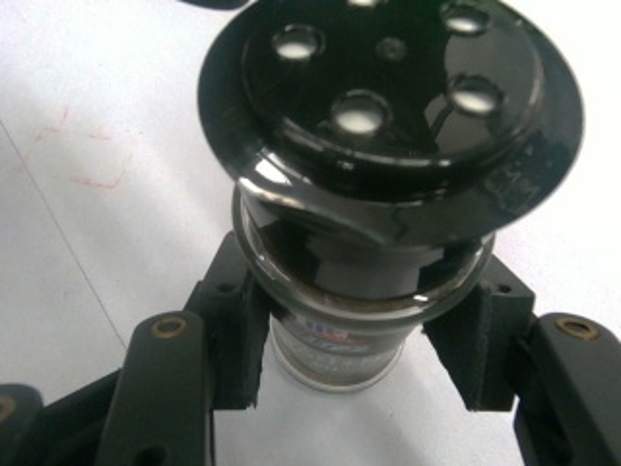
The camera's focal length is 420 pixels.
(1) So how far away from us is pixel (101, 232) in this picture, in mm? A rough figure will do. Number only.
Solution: 153
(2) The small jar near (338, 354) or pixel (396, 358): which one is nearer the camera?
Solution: small jar near (338, 354)
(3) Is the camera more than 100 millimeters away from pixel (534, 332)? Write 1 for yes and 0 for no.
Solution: 0
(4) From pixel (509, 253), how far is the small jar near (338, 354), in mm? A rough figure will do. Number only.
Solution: 98
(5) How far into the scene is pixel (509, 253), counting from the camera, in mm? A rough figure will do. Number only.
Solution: 149
